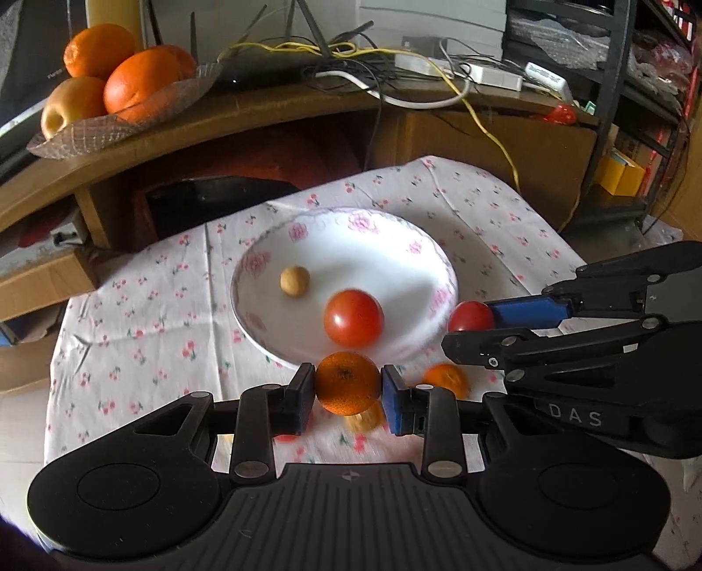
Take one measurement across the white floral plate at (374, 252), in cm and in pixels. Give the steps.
Physical span ~ 18.0 cm
Edge pixels: (231, 290), (457, 284)
Span in the image = sqrt((457 - 231)**2 + (290 - 284)**2) = 226 px
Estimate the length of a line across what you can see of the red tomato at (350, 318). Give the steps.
Physical span ~ 4.2 cm
Edge pixels: (324, 318), (384, 318)
Span in the image = 384 - 324 = 60 px
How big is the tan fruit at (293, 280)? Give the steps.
Physical span ~ 2.5 cm
Edge pixels: (290, 295), (298, 266)
Span in the image = sqrt((298 - 290)**2 + (295 - 266)**2) = 30 px
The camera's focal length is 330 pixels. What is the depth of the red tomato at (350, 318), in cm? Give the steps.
Distance = focal length * physical span / span in the image = 330 * 4.2 / 60 = 23.1 cm
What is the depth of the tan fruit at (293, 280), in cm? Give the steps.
Distance = focal length * physical span / span in the image = 330 * 2.5 / 30 = 27.5 cm
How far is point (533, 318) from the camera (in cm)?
15.8
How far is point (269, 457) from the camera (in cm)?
6.6
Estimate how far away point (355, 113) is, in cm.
50.9
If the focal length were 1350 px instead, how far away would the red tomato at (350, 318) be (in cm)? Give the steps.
Distance = focal length * physical span / span in the image = 1350 * 4.2 / 60 = 94.5 cm
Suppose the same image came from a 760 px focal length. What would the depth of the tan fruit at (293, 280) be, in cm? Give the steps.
Distance = focal length * physical span / span in the image = 760 * 2.5 / 30 = 63.3 cm
